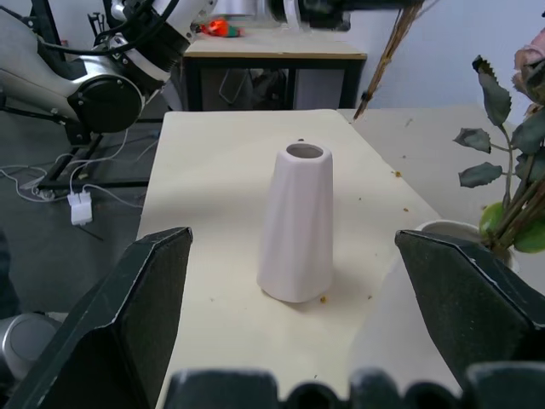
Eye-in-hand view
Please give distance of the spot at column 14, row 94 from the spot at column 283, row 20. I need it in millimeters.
250
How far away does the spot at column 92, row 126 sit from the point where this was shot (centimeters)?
34
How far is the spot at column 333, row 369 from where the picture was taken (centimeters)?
27
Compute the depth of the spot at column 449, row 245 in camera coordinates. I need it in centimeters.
8
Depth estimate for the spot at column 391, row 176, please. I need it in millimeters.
542
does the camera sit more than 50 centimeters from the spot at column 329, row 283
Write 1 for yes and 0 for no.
0
